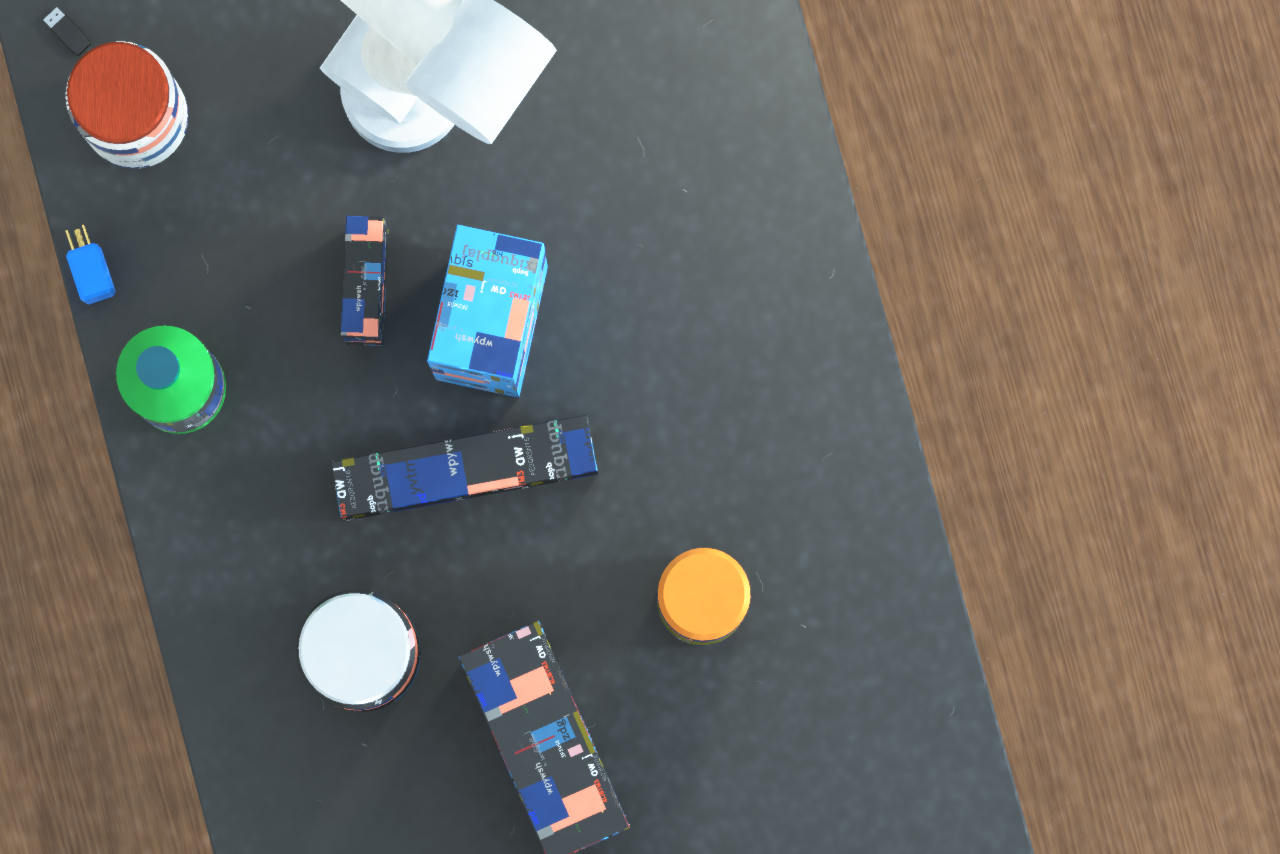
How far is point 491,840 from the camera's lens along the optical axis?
11.559ft

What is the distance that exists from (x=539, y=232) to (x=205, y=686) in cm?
41.7

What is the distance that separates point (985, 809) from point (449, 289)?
55.7 centimetres

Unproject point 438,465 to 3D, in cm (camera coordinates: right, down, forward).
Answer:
(-14.7, 2.8, 350.5)

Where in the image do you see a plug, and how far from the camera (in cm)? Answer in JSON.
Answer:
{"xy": [67, 32], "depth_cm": 356.3}

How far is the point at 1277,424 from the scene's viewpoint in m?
4.167

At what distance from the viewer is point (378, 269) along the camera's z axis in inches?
137.11

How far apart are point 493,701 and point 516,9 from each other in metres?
0.525

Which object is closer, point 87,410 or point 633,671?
point 633,671

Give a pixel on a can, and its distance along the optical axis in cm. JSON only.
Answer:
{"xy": [703, 596], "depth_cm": 341.5}

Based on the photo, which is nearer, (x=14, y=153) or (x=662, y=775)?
(x=662, y=775)

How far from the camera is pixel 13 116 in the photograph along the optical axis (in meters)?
4.188

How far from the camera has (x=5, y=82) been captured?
13.747ft

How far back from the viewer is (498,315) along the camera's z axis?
11.154 ft

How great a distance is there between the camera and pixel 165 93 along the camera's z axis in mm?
3438

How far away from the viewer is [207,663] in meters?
3.533

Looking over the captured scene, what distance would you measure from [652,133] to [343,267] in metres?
0.250

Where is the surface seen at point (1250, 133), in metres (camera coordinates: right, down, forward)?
(0.533, -0.256, 4.187)
